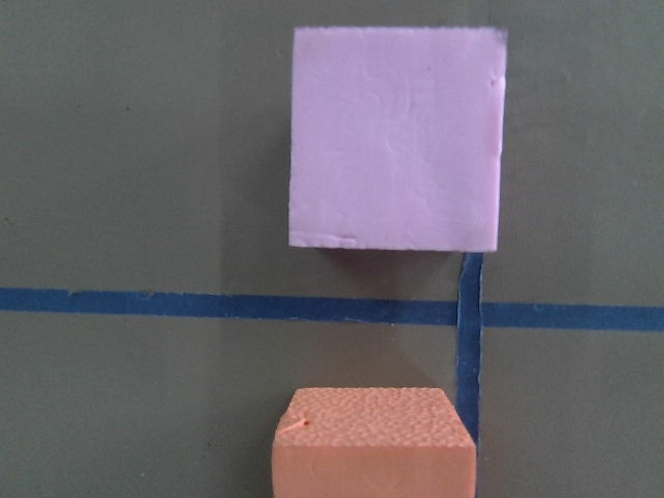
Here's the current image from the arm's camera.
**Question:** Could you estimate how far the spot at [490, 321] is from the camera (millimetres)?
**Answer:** 195 millimetres

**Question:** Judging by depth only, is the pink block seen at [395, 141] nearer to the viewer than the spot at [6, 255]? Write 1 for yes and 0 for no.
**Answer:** 1

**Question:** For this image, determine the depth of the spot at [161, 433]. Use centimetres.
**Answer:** 20.3 centimetres

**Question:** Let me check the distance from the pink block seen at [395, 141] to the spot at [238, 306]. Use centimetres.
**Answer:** 10.1 centimetres

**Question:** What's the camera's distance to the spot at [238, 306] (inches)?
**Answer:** 7.9 inches

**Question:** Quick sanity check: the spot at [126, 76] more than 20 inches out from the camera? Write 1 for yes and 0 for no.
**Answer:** 0

